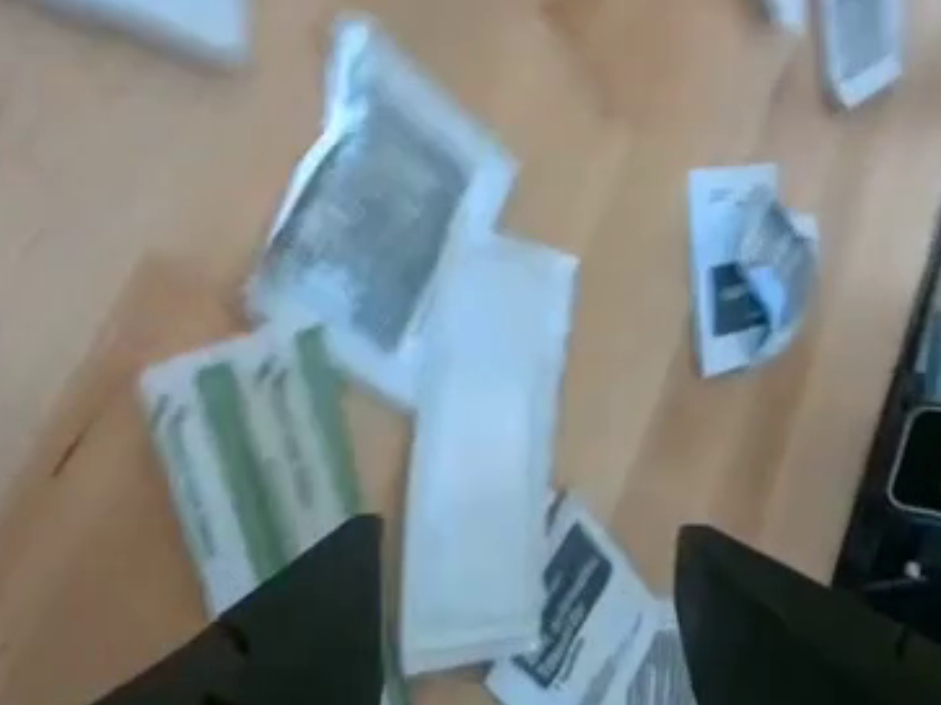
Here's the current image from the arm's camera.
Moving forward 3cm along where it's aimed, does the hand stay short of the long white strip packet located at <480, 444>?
Yes.
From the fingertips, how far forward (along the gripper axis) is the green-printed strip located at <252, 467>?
I'd say 3.5cm.
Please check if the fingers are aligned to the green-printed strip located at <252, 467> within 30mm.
No.
